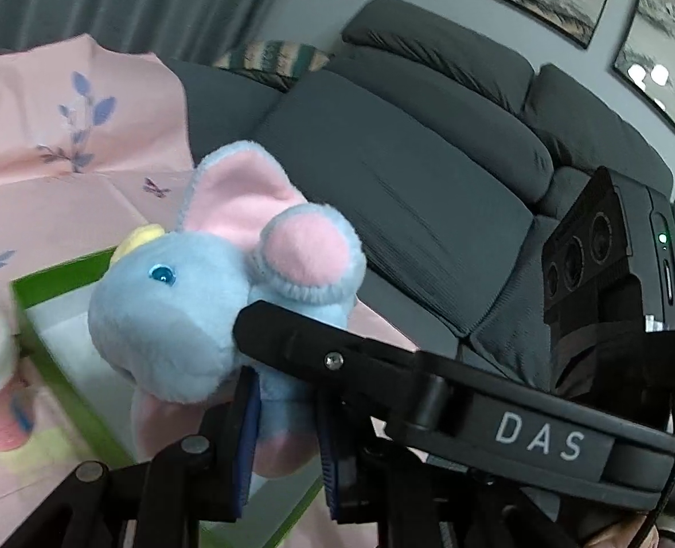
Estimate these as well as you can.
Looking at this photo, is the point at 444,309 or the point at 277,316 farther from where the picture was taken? the point at 444,309
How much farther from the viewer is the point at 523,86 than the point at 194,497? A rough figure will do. 29 inches
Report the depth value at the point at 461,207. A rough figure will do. 28 inches
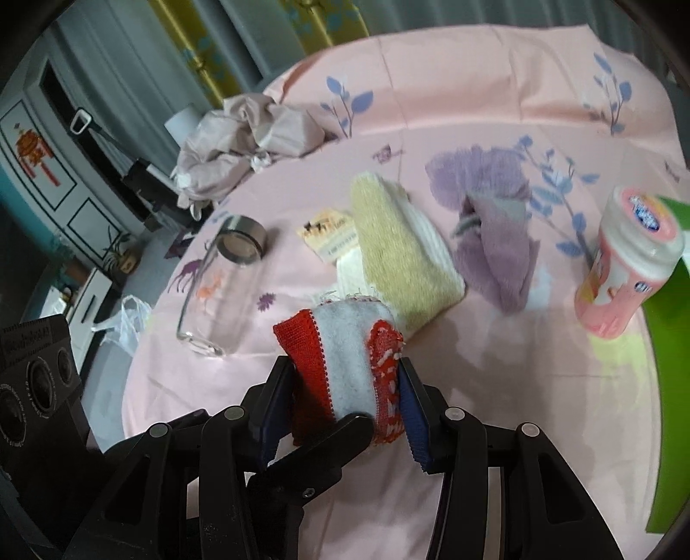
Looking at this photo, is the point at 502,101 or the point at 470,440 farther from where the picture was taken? the point at 502,101
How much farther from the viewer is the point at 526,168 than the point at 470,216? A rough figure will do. 3 inches
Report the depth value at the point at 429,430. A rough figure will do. 3 inches
